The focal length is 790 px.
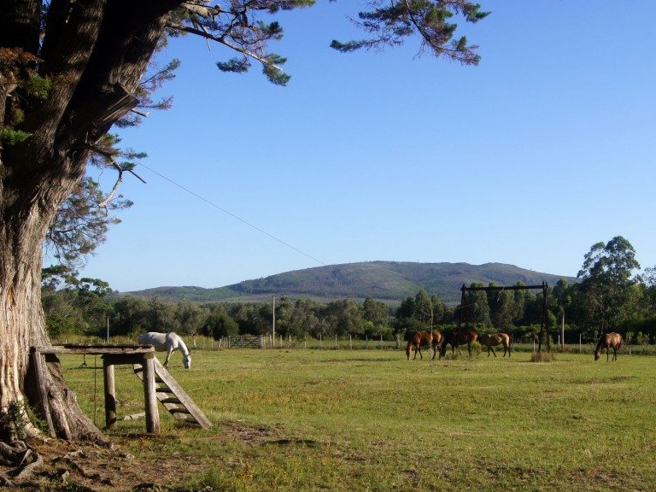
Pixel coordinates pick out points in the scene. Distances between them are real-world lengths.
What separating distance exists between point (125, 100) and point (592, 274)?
2273 inches

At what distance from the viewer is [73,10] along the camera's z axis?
899cm

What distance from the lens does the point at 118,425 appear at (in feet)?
39.1

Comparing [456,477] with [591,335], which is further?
[591,335]

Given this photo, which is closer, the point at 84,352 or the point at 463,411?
the point at 84,352

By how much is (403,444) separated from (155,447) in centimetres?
312

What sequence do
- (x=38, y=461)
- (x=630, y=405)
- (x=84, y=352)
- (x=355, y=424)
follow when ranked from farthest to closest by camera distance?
(x=630, y=405) → (x=355, y=424) → (x=84, y=352) → (x=38, y=461)

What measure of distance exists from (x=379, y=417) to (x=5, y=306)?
662 cm

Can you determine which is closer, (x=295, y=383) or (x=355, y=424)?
(x=355, y=424)

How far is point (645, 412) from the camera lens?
13.6m

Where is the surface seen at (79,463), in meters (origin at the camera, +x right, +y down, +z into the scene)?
(-2.61, 2.28, 8.34)

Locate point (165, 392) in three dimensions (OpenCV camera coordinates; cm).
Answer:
(-234, 211, 1141)

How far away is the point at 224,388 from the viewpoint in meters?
19.1

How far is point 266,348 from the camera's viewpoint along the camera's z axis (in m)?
50.6

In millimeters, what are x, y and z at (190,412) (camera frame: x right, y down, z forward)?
(-1961, 2392, 11352)

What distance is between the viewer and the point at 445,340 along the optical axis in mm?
35048

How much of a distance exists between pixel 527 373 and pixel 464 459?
15.3 metres

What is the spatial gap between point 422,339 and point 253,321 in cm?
4132

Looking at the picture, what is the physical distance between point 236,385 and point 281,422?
7568 mm

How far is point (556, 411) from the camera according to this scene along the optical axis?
1396 centimetres

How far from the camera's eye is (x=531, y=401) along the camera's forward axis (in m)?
15.4

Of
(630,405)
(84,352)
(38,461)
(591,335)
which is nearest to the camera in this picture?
(38,461)

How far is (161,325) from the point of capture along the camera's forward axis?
236 feet
